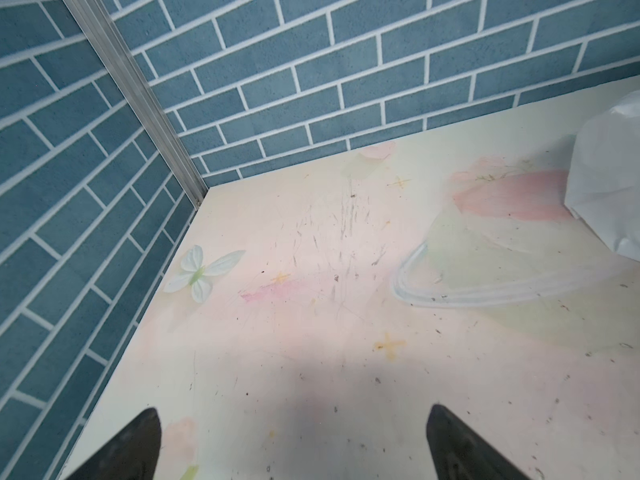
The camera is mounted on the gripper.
Depth reading at the surface at [426, 206]?
0.332 m
In this picture, how far from the camera is the surface at [20, 325]?
0.245 m
Depth of the surface at [139, 145] from the viewer?
0.443 m
Distance from camera to the surface at [9, 59]: does it exceed 0.5 m? (Y/N)
N
Measure the surface at [9, 59] to the surface at [139, 145], straight line.
0.170 m
